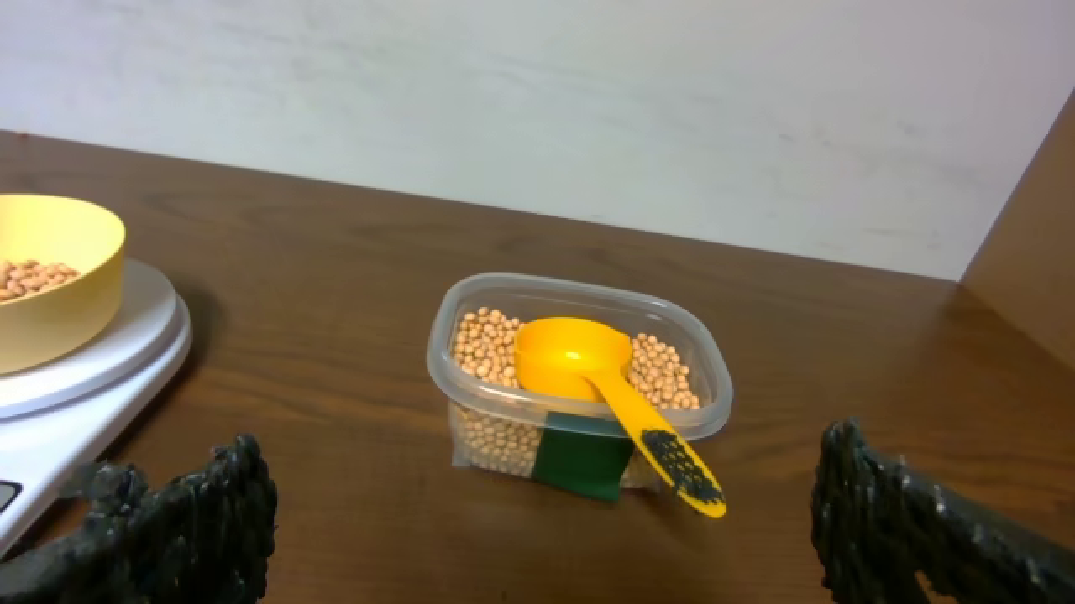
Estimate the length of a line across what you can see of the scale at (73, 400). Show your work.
True span ≈ 5.0 cm
Edge pixels: (31, 368), (109, 442)
Span in pixels = √((109 − 31)² + (442 − 368)²) = 108 px
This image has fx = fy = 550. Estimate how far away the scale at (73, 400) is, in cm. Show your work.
Distance = focal length × true span / span in pixels = 550 × 5.0 / 108 = 25.5 cm
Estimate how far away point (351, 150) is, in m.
0.586
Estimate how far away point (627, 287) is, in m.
0.514
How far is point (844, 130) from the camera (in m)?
0.585
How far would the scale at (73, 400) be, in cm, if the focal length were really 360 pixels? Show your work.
Distance = focal length × true span / span in pixels = 360 × 5.0 / 108 = 16.7 cm
